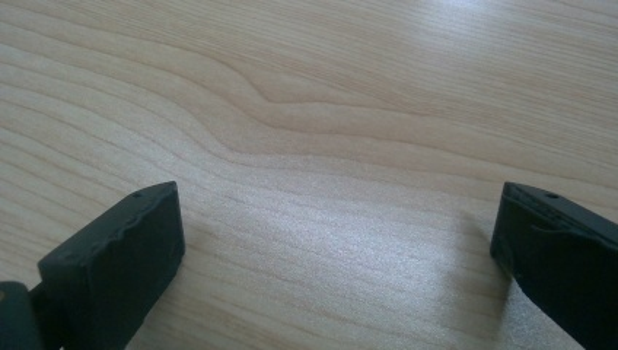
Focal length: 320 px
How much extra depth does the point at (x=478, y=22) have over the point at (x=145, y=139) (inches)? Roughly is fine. about 1 inch
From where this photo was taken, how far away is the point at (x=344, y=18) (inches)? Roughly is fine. about 6 inches
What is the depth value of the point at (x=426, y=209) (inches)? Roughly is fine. about 4 inches
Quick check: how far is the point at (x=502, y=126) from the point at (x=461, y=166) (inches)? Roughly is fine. about 1 inch
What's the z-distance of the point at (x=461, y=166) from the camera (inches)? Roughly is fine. about 4 inches
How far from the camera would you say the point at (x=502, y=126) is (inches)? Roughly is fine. about 5 inches
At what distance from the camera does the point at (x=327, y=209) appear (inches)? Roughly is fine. about 4 inches
